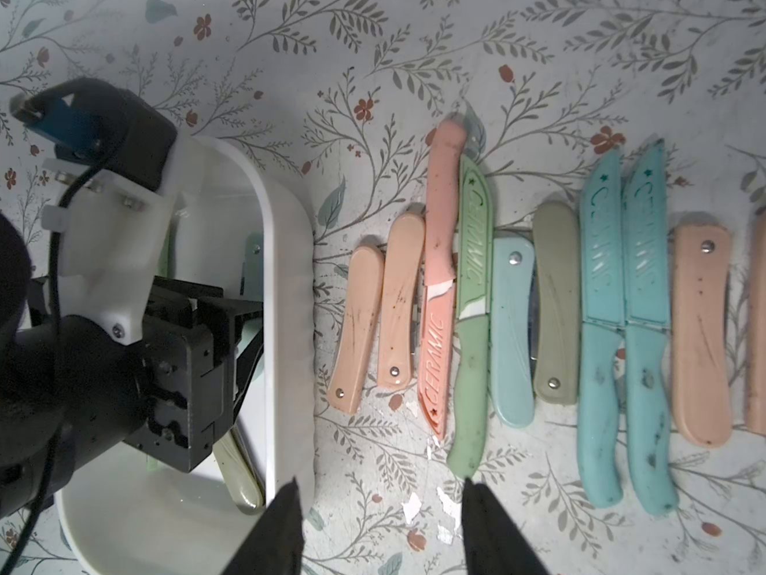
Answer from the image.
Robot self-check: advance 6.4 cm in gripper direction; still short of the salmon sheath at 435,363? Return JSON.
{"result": true}

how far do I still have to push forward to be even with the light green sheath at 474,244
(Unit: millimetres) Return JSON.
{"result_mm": 143}

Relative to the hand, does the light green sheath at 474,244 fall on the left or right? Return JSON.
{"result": "right"}

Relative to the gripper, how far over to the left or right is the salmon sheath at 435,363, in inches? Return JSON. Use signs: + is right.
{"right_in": 1.0}

